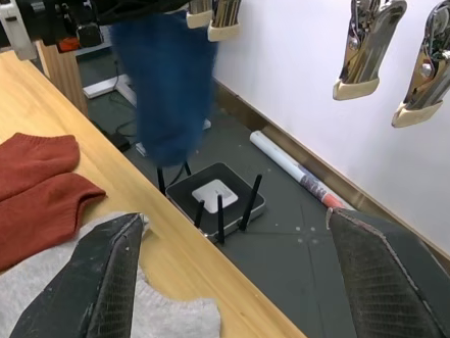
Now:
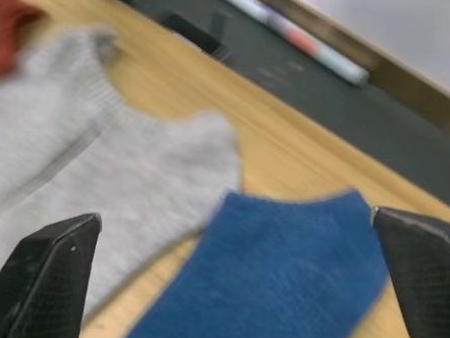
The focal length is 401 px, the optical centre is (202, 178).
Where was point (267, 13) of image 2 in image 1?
[304, 174]
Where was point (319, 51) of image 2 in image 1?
hidden
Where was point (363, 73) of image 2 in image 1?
hidden
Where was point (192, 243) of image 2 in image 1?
out of view
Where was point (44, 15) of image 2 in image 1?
[103, 194]
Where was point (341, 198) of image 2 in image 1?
out of view
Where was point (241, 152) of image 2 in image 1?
[224, 335]
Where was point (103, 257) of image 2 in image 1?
out of view
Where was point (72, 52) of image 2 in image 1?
hidden
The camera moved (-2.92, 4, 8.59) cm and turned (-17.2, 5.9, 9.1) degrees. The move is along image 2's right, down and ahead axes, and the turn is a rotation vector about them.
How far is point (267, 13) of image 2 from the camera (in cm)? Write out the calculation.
Match in image 1: (304, 174)
Lens distortion: small
Without the rotation = (304, 174) rotated by (17.2, -5.9, -9.1) degrees = (253, 38)
Parallax in y = 38 - 13 = 25 px
Pixels from centre = 38 - 178 = -140 px
Depth = (focal length * move down - pixels from centre * move ahead) / parallax = (401 * 4 - (-140) * 8.59) / 25 = (1604 - (-1202.6)) / 25 = 2806.6 / 25 = 112.3 cm
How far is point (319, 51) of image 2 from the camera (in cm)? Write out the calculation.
Match in image 1: hidden, so can't triangulate
Estimated depth ~ 104.6 cm
